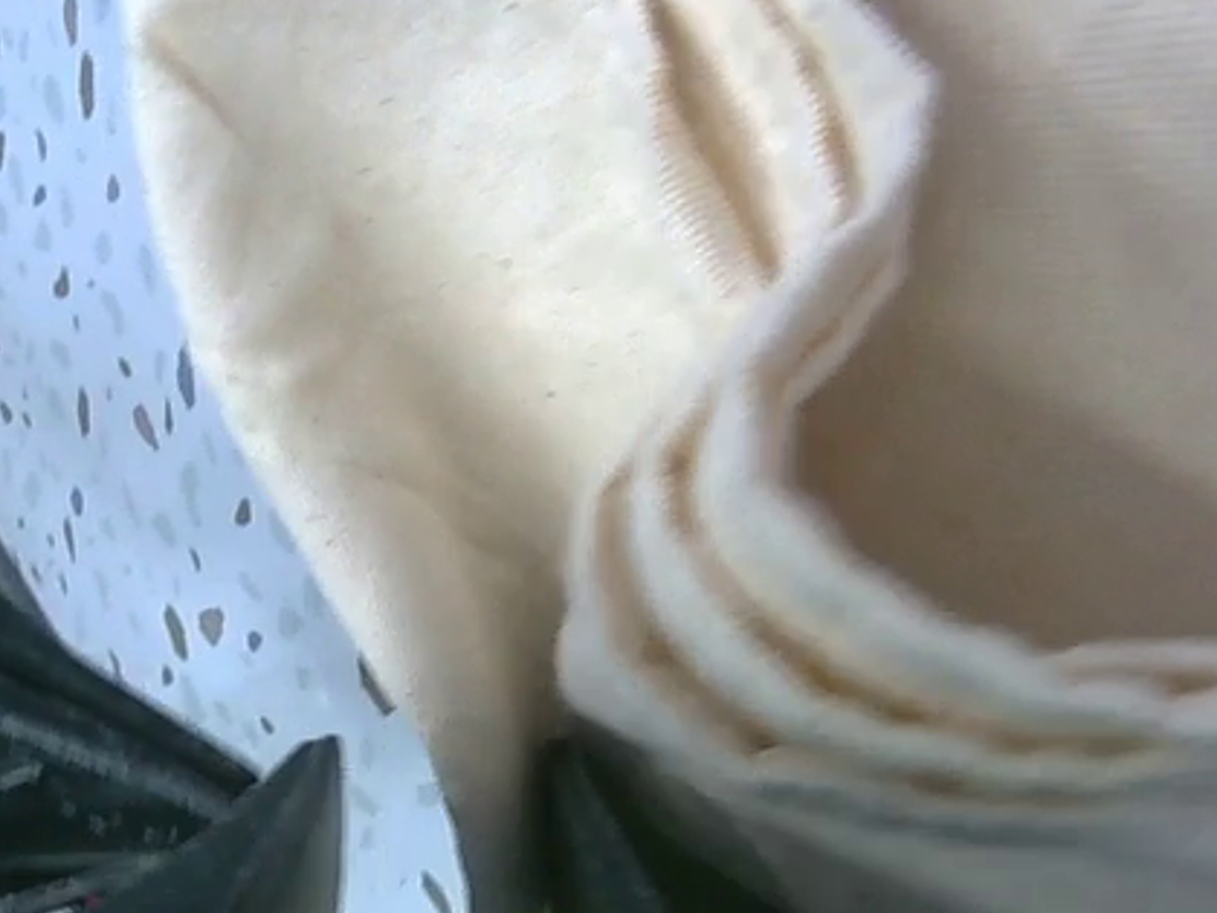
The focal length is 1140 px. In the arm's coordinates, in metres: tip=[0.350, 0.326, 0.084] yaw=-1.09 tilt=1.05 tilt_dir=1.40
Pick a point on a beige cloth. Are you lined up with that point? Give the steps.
Beige cloth: pixel (534, 204)
Where the gripper would land if lowered vertically: (781, 661)
Offset right in the image ≈ 0.012 m, ignoring height (the point only appears left of the landing spot because of the viewpoint)
Offset up in the image ≈ 0.068 m
Image right, in the arm's axes = (cos(yaw), sin(yaw)) = (cos(-1.09), sin(-1.09)) = (0.462, -0.887)
Image up, in the arm's axes = (-sin(yaw), cos(yaw)) = (0.887, 0.462)
Move = offset right × image right + offset up × image up = 0.012 × (0.462, -0.887) + 0.068 × (0.887, 0.462) = (0.066, 0.021) m
Goal = tip + move = (0.350, 0.326) + (0.066, 0.021) = (0.416, 0.347) m
Length of the move = √(0.066² + 0.021²) = 0.069 m
Lined up (within 0.02 m)? 0.069 ≥ 0.02, so no
